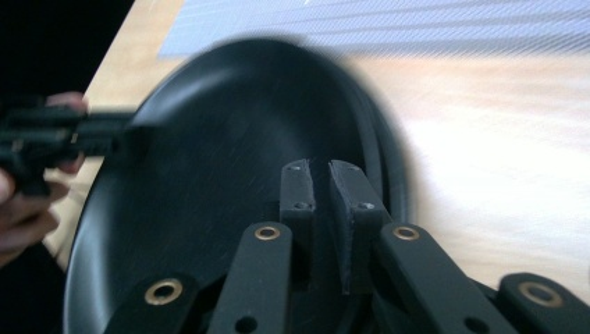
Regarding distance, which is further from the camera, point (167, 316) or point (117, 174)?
point (117, 174)

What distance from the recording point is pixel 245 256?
62 millimetres

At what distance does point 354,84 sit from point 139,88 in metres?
0.31

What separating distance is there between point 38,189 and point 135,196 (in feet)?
0.19

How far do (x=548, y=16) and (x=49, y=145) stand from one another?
286mm

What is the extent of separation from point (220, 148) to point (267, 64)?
6.5cm

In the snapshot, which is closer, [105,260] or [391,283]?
[391,283]

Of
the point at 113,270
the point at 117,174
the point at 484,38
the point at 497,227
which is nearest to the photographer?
the point at 497,227

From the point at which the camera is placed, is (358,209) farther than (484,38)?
No

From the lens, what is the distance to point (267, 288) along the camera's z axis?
5.3cm

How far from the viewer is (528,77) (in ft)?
0.45

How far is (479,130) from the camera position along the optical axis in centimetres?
14.0

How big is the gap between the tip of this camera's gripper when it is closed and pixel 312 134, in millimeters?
64

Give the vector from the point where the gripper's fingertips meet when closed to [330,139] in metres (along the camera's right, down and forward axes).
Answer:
(0.010, -0.023, 0.048)

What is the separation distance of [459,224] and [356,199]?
3.15 inches

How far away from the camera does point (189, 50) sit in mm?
321

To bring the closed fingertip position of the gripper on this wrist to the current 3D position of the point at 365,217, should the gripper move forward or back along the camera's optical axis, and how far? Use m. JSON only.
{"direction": "back", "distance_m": 0.038}

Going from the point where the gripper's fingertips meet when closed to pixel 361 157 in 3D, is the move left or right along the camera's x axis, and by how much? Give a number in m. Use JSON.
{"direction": "right", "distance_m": 0.019}

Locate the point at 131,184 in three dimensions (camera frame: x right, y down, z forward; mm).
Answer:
(-125, 13, 232)

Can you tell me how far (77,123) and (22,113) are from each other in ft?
0.13

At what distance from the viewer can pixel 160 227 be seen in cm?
21.3

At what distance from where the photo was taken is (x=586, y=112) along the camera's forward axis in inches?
4.76

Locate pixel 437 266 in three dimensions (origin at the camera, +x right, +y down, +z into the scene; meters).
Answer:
(0.028, 0.019, 0.058)

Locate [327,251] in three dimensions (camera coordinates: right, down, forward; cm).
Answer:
(1.6, 3.9, 14.3)

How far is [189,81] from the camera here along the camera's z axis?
0.23m

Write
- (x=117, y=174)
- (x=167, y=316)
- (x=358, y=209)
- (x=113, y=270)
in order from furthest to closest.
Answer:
(x=117, y=174) → (x=113, y=270) → (x=358, y=209) → (x=167, y=316)

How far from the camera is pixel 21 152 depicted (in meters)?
0.18
